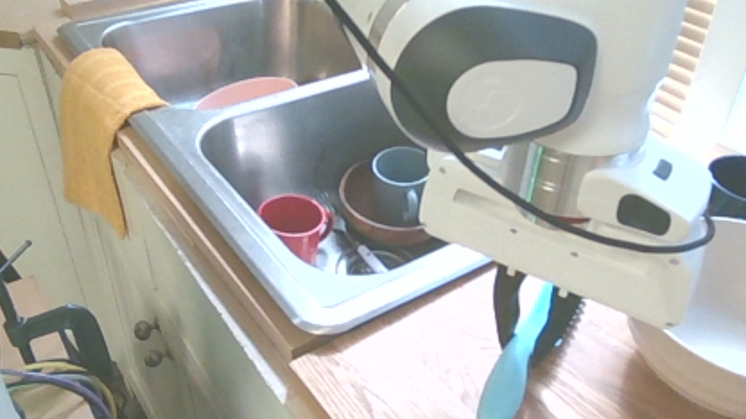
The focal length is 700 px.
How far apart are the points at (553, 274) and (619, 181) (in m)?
0.103
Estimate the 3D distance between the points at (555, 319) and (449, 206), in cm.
11.6
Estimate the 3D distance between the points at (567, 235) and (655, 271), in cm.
5.9
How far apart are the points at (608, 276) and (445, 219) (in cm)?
12.3
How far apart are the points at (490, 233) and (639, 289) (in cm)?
10.7
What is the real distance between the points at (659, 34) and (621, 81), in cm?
3.0
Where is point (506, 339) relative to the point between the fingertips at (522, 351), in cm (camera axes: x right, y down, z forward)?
-1.6, -1.3, -1.2
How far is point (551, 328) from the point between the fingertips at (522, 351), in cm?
5.4
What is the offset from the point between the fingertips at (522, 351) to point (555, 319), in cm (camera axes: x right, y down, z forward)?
1.1, -3.5, -5.2
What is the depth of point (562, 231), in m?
0.479
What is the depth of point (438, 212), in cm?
53.4
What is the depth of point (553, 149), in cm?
41.9
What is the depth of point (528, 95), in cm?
36.1
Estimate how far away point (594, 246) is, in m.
0.470
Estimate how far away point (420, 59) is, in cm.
35.3
